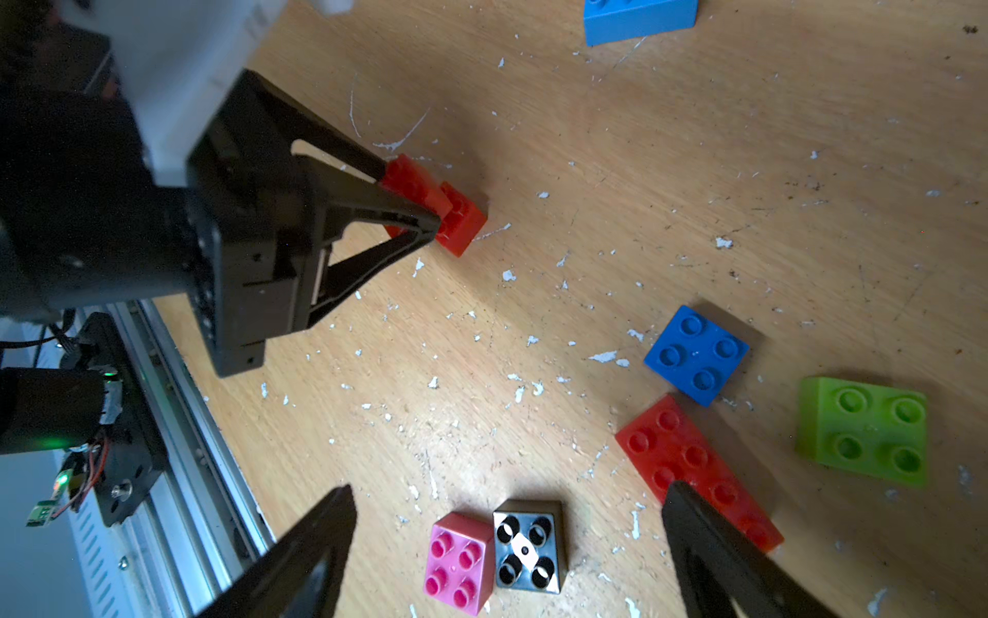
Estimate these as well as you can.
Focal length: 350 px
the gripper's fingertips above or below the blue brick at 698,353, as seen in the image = below
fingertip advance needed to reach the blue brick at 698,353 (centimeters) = 7
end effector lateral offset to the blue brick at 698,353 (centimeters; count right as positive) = 9
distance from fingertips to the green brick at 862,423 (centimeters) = 14
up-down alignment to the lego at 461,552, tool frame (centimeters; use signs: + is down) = 9
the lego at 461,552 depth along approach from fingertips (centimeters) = 4
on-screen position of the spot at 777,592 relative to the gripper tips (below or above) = below
